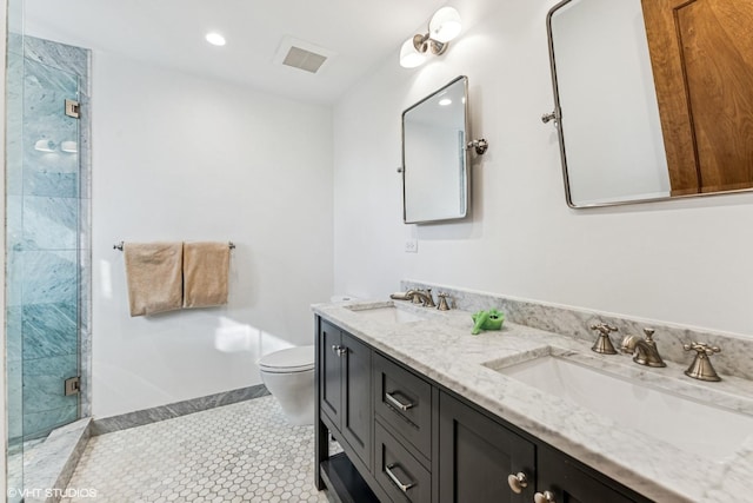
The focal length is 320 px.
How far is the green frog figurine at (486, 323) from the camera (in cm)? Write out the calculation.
Edges: (472, 323), (504, 317)
Real size ~ 11.8 cm
Size in the image = sqrt((504 - 472)**2 + (323 - 317)**2) = 33 px
Distance from the camera = focal length * real size / size in the image = 320 * 11.8 / 33 = 114.4 cm
